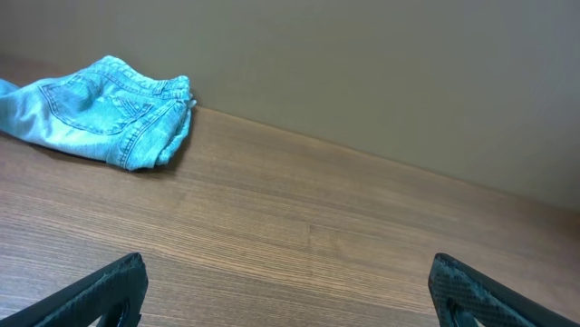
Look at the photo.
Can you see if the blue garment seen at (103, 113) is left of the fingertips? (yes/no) Yes.
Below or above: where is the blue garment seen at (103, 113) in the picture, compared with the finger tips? Above.
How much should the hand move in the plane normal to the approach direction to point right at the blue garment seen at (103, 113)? Left by 10.8 inches, then down by 1.9 inches.
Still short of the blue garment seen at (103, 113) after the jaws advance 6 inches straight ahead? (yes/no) Yes.
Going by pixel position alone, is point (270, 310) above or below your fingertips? Below.
